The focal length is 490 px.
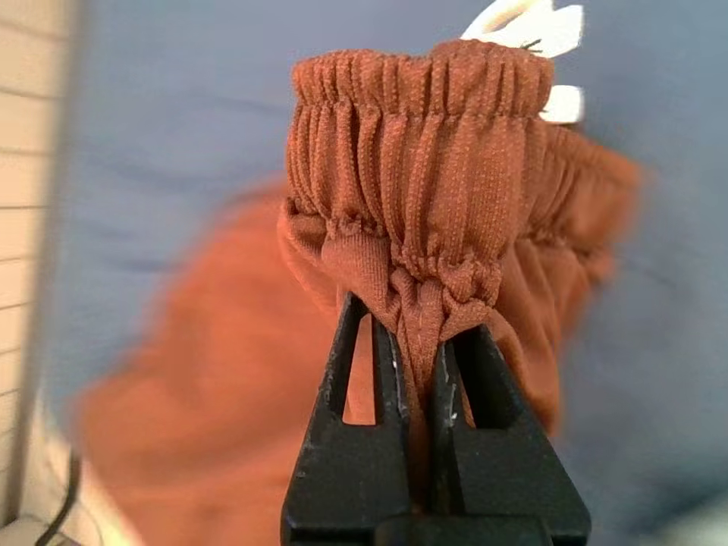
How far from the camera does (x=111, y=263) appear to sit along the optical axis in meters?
0.331

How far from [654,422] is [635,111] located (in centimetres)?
12.1

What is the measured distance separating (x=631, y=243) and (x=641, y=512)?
0.112m

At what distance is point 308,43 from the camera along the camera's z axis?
0.747ft

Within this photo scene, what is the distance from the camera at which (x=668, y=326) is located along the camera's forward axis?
0.188 metres

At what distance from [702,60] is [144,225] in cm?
29.3

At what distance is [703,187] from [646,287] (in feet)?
0.135

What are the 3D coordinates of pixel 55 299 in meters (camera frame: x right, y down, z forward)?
(-0.239, 0.020, 0.377)

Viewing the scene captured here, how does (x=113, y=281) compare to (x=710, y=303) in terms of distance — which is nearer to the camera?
(x=710, y=303)

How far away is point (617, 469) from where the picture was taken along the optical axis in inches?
7.99

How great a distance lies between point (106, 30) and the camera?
0.898 feet

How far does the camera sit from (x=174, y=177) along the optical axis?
28.0 centimetres

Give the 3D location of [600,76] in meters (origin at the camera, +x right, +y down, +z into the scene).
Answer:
(0.089, -0.074, 0.183)

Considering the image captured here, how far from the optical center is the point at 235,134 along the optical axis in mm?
253

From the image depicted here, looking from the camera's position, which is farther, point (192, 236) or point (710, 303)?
point (192, 236)

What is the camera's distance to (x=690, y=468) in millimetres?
191

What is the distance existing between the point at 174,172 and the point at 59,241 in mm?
146

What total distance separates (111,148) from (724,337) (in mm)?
326

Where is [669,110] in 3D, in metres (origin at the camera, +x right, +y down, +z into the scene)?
(0.111, -0.059, 0.176)

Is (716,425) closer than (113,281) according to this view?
Yes

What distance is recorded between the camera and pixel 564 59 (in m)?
0.189
